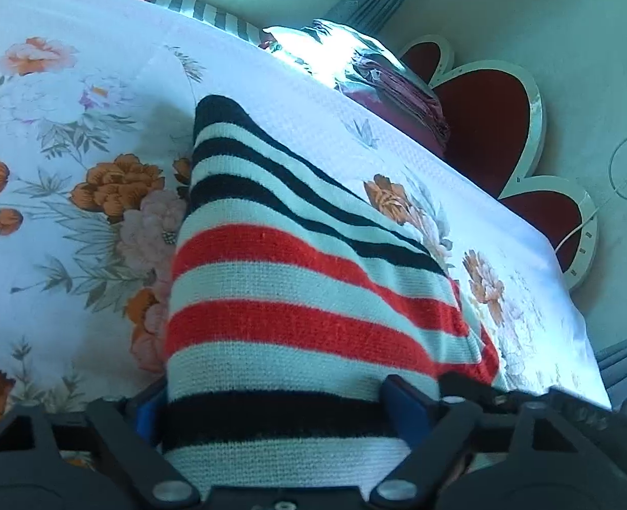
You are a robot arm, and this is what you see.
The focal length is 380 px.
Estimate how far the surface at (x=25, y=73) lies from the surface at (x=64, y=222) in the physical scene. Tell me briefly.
About 0.136 metres apart.
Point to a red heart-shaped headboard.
(x=494, y=118)
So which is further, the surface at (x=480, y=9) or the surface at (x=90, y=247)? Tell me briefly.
Farther: the surface at (x=480, y=9)
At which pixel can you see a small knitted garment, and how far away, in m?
(x=274, y=277), 0.137 metres
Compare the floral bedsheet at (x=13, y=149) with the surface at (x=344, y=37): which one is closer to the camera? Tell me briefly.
The closer one is the floral bedsheet at (x=13, y=149).
